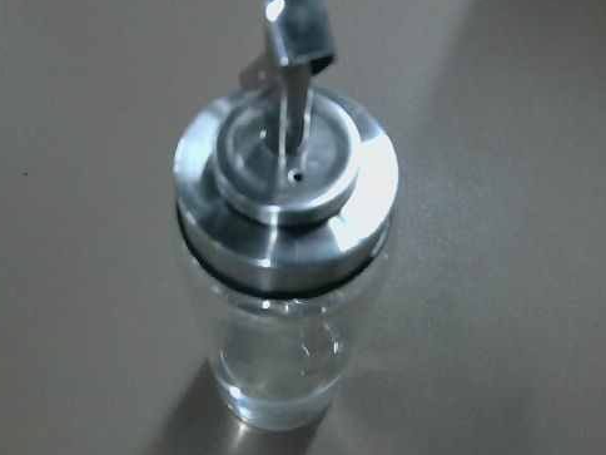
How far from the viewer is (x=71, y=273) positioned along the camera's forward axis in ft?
0.948

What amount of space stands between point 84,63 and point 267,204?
281 millimetres

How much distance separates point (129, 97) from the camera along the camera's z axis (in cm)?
34.1

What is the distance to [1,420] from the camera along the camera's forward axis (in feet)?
0.841

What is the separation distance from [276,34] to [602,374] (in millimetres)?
251

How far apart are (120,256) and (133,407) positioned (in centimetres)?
7.6

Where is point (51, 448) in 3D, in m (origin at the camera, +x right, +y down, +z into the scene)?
(-0.109, 0.096, 0.252)

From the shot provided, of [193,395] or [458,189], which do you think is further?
[458,189]

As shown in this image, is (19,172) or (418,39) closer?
(19,172)

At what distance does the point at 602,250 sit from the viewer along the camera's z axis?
305 mm

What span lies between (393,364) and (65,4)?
12.09 inches

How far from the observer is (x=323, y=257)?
124 millimetres

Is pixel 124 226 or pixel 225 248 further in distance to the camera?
pixel 124 226

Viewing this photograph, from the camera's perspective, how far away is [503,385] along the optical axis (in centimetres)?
27.1

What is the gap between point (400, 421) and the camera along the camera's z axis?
0.860ft

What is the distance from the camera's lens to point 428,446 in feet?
0.845

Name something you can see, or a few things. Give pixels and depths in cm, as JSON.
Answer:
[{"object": "sauce", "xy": [274, 382], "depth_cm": 19.5}]

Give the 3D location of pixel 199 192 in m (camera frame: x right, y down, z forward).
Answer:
(-0.022, -0.008, 0.125)
